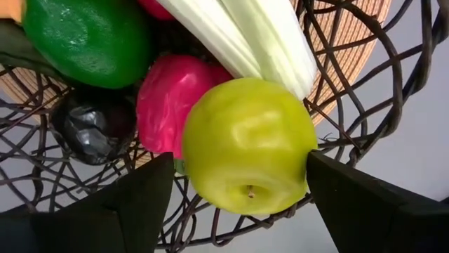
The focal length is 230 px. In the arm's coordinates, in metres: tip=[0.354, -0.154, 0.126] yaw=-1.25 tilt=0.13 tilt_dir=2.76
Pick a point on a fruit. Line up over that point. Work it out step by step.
Fruit: pixel (250, 139)
Going straight down, the gripper lands at: (244, 163)
Gap right in the image ≈ 0.002 m
Gap up in the image ≈ 0.015 m
Image right, in the arm's axes = (cos(yaw), sin(yaw)) = (cos(-1.25), sin(-1.25)) = (0.315, -0.949)
Image up, in the arm's axes = (-sin(yaw), cos(yaw)) = (0.949, 0.315)
Move = gap right × image right + gap up × image up = 0.002 × (0.315, -0.949) + 0.015 × (0.949, 0.315) = (0.015, 0.003) m
Goal = tip + move = (0.354, -0.154) + (0.015, 0.003) = (0.369, -0.151) m
Distance to move = √(0.015² + 0.003²) = 0.015 m
Lined up already (within 0.02 m)? 0.015 < 0.02, so yes
